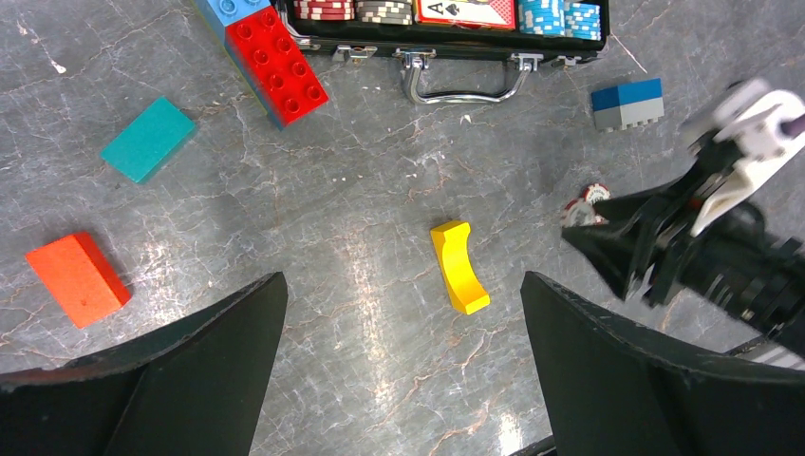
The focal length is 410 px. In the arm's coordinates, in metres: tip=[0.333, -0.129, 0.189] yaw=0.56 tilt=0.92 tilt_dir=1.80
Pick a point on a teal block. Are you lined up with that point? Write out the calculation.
Teal block: at (152, 138)
Spot straight below the gripper: (313, 247)
Error right in the image ≈ -0.101 m
Error up in the image ≈ 0.070 m
Image right, in the arm's axes = (cos(yaw), sin(yaw)) = (cos(0.56), sin(0.56)) = (0.847, 0.531)
Image up, in the arm's axes = (-sin(yaw), cos(yaw)) = (-0.531, 0.847)
Move = error right × image right + error up × image up = -0.101 × (0.847, 0.531) + 0.070 × (-0.531, 0.847) = (-0.123, 0.006) m
Target = tip + move = (0.333, -0.129) + (-0.123, 0.006) = (0.210, -0.123) m
Length of the move = √((-0.123)² + 0.006²) = 0.123 m
Lined up (within 0.02 m)? 0.123 ≥ 0.02, so no
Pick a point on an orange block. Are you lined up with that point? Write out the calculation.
Orange block: at (74, 270)
Spot straight below the gripper: (313, 247)
Error right in the image ≈ -0.141 m
Error up in the image ≈ -0.007 m
Image right, in the arm's axes = (cos(yaw), sin(yaw)) = (cos(0.56), sin(0.56)) = (0.847, 0.531)
Image up, in the arm's axes = (-sin(yaw), cos(yaw)) = (-0.531, 0.847)
Move = error right × image right + error up × image up = -0.141 × (0.847, 0.531) + (-0.007) × (-0.531, 0.847) = (-0.116, -0.081) m
Target = tip + move = (0.333, -0.129) + (-0.116, -0.081) = (0.217, -0.210) m
Length of the move = √((-0.116)² + (-0.081)²) = 0.141 m
Lined up (within 0.02 m)? 0.141 ≥ 0.02, so no
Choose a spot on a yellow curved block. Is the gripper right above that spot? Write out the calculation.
Yellow curved block: at (468, 294)
Spot straight below the gripper: (313, 247)
Error right in the image ≈ 0.129 m
Error up in the image ≈ -0.043 m
Image right, in the arm's axes = (cos(yaw), sin(yaw)) = (cos(0.56), sin(0.56)) = (0.847, 0.531)
Image up, in the arm's axes = (-sin(yaw), cos(yaw)) = (-0.531, 0.847)
Move = error right × image right + error up × image up = 0.129 × (0.847, 0.531) + (-0.043) × (-0.531, 0.847) = (0.132, 0.032) m
Target = tip + move = (0.333, -0.129) + (0.132, 0.032) = (0.465, -0.097) m
Length of the move = √(0.132² + 0.032²) = 0.136 m
Lined up (within 0.02 m)? 0.136 ≥ 0.02, so no
